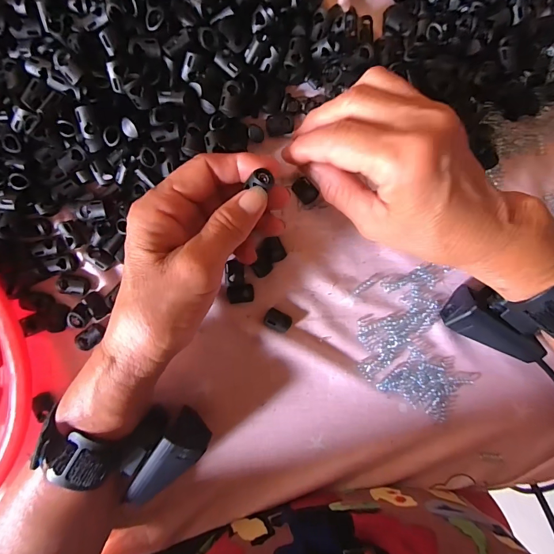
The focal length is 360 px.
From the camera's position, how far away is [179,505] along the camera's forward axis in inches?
11.47

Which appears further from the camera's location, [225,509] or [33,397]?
[225,509]

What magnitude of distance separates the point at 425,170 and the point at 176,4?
187 millimetres

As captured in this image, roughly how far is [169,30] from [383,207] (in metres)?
0.176

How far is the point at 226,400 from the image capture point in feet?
0.935

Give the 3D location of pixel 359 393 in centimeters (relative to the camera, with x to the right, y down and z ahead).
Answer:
(6.5, 9.2, 28.5)

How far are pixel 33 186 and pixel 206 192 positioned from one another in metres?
0.129

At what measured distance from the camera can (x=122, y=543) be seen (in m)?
0.286

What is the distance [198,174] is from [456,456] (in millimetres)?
297

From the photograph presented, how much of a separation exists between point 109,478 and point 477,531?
0.250 meters

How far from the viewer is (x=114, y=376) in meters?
0.194

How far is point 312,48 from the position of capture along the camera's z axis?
0.798 ft

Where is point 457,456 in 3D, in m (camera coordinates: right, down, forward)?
(0.149, 0.148, 0.295)

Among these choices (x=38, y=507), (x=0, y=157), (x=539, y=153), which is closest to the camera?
(x=38, y=507)

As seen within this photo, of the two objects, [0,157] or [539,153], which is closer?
[0,157]

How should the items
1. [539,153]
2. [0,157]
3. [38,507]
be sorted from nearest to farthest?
[38,507] < [0,157] < [539,153]

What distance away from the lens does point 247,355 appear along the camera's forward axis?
27.9cm

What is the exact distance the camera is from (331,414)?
287 millimetres

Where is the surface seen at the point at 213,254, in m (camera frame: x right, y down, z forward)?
(-0.034, -0.012, 0.194)

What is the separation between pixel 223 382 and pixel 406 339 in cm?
14.8

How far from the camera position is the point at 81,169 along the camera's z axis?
0.247 m

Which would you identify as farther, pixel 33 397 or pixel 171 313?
pixel 33 397

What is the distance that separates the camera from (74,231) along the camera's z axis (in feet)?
0.827
